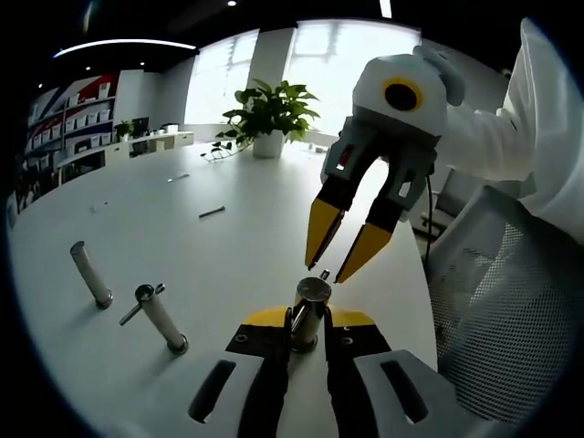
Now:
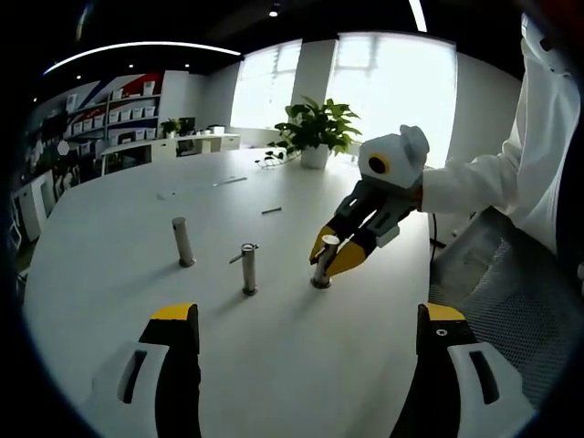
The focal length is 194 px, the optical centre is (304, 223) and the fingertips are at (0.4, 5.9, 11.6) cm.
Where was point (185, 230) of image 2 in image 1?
[86, 258]
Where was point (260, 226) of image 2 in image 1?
[195, 236]
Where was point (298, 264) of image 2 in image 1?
[246, 290]
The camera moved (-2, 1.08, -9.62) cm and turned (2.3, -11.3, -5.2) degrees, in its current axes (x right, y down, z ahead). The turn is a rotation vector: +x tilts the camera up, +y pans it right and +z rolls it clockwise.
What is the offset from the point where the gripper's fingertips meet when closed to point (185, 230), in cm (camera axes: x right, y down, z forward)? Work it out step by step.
In image 1: (86, 258)
Lens distortion: too large to triangulate
Estimated depth ≈ 20.8 cm
Right of the camera ≈ -14.7 cm
Down from the camera ≈ 0.9 cm
From the fingertips = (right, down, depth) - fingertips = (-14.7, 0.9, 20.8) - (0.4, 5.9, 11.6) = (-15.1, -5.0, 9.2) cm
If I closed now, would that point be between the fingertips? no
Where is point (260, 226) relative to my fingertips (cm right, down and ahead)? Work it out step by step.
In image 1: (195, 236)
Lens distortion: too large to triangulate
Estimated depth ≈ 35.0 cm
Right of the camera ≈ -8.0 cm
Down from the camera ≈ 0.7 cm
From the fingertips = (right, down, depth) - fingertips = (-8.0, 0.7, 35.0) - (0.4, 5.9, 11.6) = (-8.4, -5.2, 23.4) cm
If I closed now, would that point be between the fingertips? no
